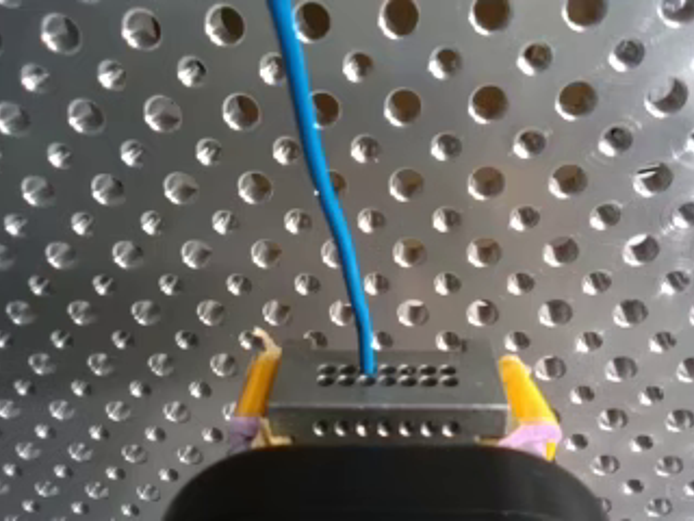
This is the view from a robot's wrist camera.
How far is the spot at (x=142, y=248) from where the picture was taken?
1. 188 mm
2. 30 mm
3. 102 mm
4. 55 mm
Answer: 1
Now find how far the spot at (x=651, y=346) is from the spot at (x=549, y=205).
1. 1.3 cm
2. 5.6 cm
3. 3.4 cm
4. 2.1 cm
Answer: 2
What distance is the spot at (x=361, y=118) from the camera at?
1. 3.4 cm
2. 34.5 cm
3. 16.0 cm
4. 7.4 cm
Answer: 3
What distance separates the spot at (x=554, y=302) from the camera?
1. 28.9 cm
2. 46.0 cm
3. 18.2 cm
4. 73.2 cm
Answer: 3
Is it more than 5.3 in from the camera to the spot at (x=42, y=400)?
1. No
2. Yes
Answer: 2
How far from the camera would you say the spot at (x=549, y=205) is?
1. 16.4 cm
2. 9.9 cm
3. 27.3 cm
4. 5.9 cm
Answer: 1
